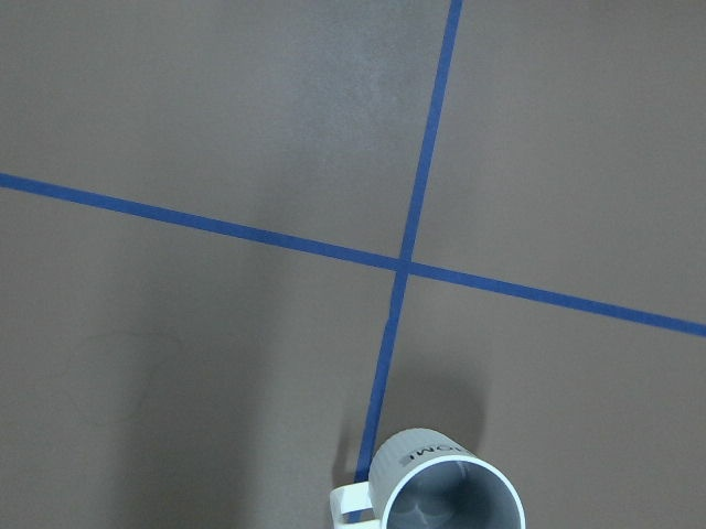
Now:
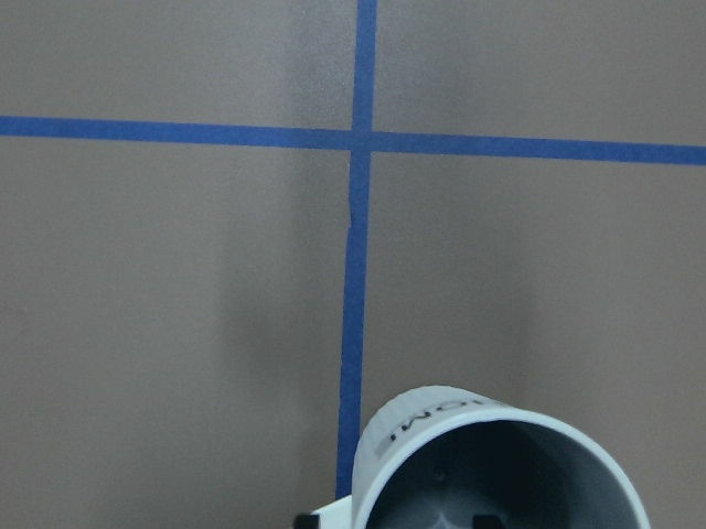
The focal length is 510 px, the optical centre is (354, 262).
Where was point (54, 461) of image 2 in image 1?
[189, 434]
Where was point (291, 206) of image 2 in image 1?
[354, 300]
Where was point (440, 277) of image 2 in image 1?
[437, 358]
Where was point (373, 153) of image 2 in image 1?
[409, 276]
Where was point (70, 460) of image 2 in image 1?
[198, 435]
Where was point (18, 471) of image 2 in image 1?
[166, 437]
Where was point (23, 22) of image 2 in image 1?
[204, 153]
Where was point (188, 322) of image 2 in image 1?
[281, 362]
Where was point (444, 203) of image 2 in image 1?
[446, 313]
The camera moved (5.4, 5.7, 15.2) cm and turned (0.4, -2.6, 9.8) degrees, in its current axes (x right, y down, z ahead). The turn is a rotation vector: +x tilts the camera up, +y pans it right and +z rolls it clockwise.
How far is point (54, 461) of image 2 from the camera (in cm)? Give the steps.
In image 1: (189, 434)
Lens distortion: small
Corrected for the turn = (189, 434) rotated by (-0.4, 2.6, -9.8) degrees = (245, 459)
Parallax in x = 245 - 54 = 191 px
Pixels from centre = 245 - 354 = -109 px
Depth = (focal length * move right - pixels from centre * move ahead) / parallax = (510 * 5.4 - (-109) * 15.2) / 191 = (2754 - (-1656.8)) / 191 = 4410.8 / 191 = 23.1 cm
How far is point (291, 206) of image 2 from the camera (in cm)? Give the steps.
In image 1: (354, 300)
Lens distortion: small
Corrected for the turn = (354, 300) rotated by (-0.4, 2.6, -9.8) degrees = (384, 301)
Parallax in y = 301 - 206 = 95 px
Pixels from centre = 301 - 262 = 39 px
Depth = (focal length * move down - pixels from centre * move ahead) / parallax = (510 * 5.7 - 39 * 15.2) / 95 = (2907 - 592.8) / 95 = 2314.2 / 95 = 24.4 cm
